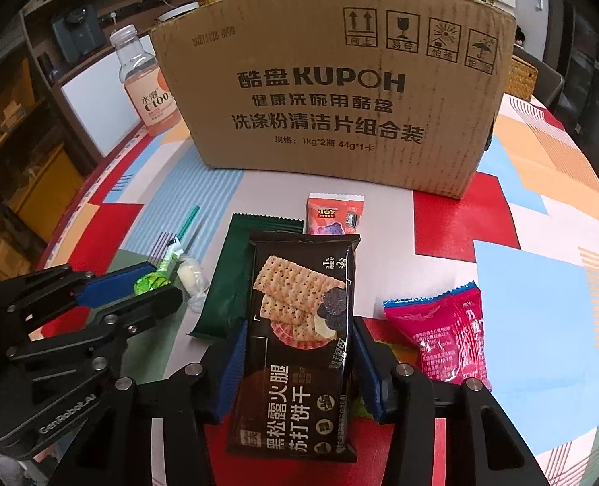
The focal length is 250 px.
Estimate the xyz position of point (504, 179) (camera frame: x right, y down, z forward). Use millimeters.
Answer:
(201, -66, 177)

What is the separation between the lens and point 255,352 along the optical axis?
0.104 metres

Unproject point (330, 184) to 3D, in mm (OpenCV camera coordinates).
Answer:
(24, -46, 191)

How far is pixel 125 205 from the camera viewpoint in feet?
0.752

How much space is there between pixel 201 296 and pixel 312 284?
78mm

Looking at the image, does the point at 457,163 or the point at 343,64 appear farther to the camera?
the point at 457,163

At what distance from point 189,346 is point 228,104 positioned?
165 millimetres

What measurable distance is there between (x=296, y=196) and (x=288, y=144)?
41mm

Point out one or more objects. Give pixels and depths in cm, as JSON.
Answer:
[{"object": "large cardboard box", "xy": [335, 87], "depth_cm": 12.4}, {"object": "dark green packet", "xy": [230, 284], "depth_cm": 14.2}, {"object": "white wrapped candy", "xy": [190, 271], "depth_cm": 15.3}, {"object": "black cracker packet", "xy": [301, 340], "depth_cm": 10.5}, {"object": "pink packet", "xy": [451, 333], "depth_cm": 9.3}, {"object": "small red Toy Story packet", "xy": [335, 216], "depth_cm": 16.1}]

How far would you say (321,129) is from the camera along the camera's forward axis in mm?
155

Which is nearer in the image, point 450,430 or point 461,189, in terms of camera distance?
point 450,430

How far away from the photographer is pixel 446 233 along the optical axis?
154mm

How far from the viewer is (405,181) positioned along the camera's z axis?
0.171m

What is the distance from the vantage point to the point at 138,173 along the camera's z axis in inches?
10.29

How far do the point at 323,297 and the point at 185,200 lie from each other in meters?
0.164

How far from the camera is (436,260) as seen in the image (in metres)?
0.145

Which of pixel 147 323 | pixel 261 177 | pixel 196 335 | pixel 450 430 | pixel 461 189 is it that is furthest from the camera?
pixel 261 177

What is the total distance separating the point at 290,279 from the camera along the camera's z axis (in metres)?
0.120
